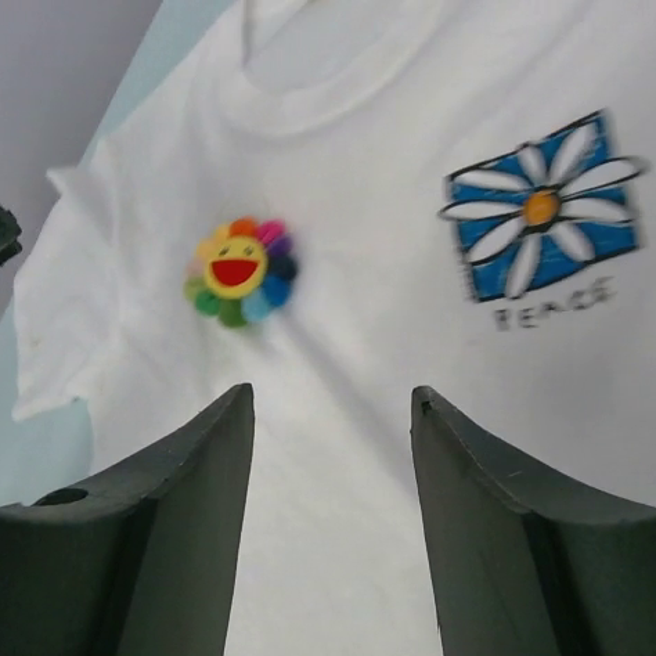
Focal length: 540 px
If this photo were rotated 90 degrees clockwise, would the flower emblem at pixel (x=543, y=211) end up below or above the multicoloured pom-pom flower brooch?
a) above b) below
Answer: b
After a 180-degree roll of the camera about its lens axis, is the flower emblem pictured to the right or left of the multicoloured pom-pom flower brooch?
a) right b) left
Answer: b
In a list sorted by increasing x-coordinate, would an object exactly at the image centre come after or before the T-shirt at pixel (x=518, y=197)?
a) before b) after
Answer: a
